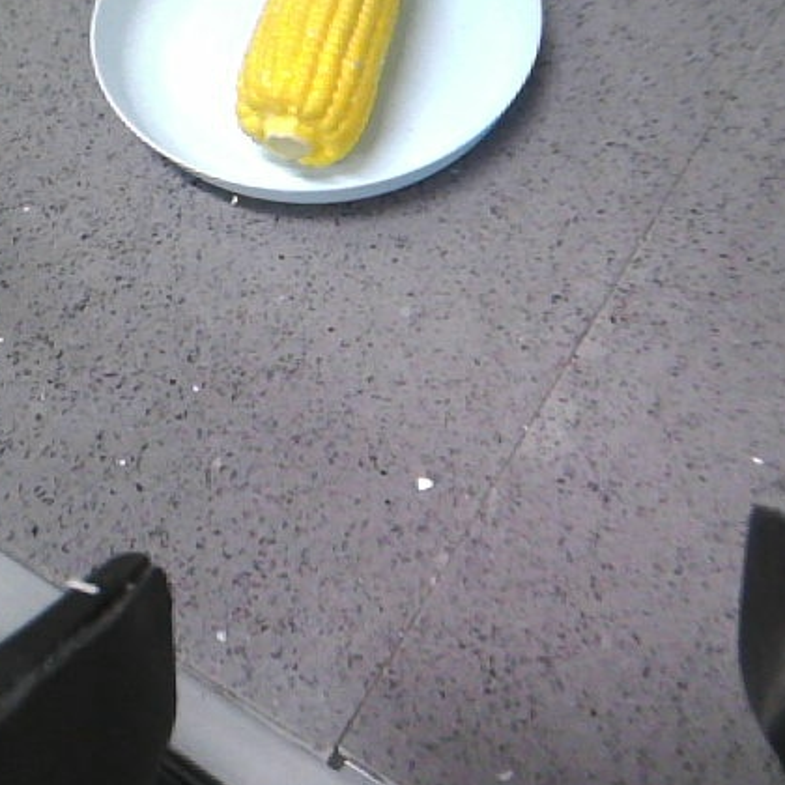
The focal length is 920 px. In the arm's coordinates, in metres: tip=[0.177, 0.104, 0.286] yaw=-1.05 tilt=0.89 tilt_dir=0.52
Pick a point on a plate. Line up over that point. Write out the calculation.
Plate: pixel (178, 4)
Where the gripper would land: (476, 781)
Offset right in the picture ~ -0.120 m
Offset up in the picture ~ 0.312 m
Picture right, in the arm's axes = (cos(yaw), sin(yaw)) = (cos(-1.05), sin(-1.05)) = (0.498, -0.867)
Picture up, in the arm's axes = (-sin(yaw), cos(yaw)) = (0.867, 0.498)
Move = offset right * picture right + offset up * picture up = -0.120 * (0.498, -0.867) + 0.312 * (0.867, 0.498) = (0.211, 0.259) m
Target = tip + move = (0.177, 0.104) + (0.211, 0.259) = (0.388, 0.363) m
Distance to move = sqrt(0.211**2 + 0.259**2) = 0.334 m
Already lined up (within 0.02 m)? 0.334 >= 0.02, so no
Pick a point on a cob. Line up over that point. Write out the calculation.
Cob: pixel (314, 57)
Where the gripper would land: (476, 781)
Offset right in the picture ~ -0.050 m
Offset up in the picture ~ 0.235 m
Picture right, in the arm's axes = (cos(yaw), sin(yaw)) = (cos(-1.05), sin(-1.05)) = (0.498, -0.867)
Picture up, in the arm's axes = (-sin(yaw), cos(yaw)) = (0.867, 0.498)
Move = offset right * picture right + offset up * picture up = -0.050 * (0.498, -0.867) + 0.235 * (0.867, 0.498) = (0.179, 0.160) m
Target = tip + move = (0.177, 0.104) + (0.179, 0.160) = (0.356, 0.264) m
Distance to move = sqrt(0.179**2 + 0.160**2) = 0.240 m
Already lined up (within 0.02 m)? 0.240 >= 0.02, so no
